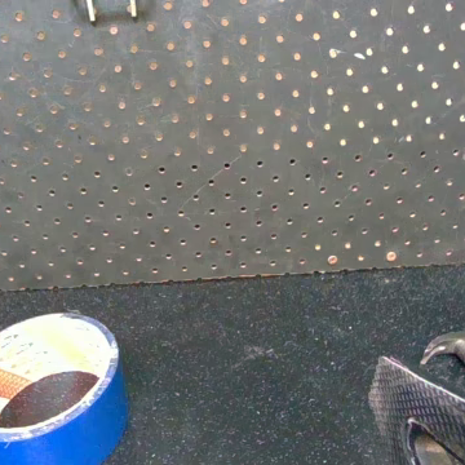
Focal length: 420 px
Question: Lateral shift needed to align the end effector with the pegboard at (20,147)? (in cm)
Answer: I'd say 12.5 centimetres left.

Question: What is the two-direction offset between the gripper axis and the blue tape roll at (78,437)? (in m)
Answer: Aligning the claw with the blue tape roll at (78,437) in gripper coordinates takes 0.051 metres left and 0.118 metres down.

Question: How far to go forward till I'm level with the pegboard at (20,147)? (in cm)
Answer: I'd say 24.5 centimetres.

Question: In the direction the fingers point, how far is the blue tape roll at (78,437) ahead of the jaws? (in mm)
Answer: Around 66 millimetres forward.

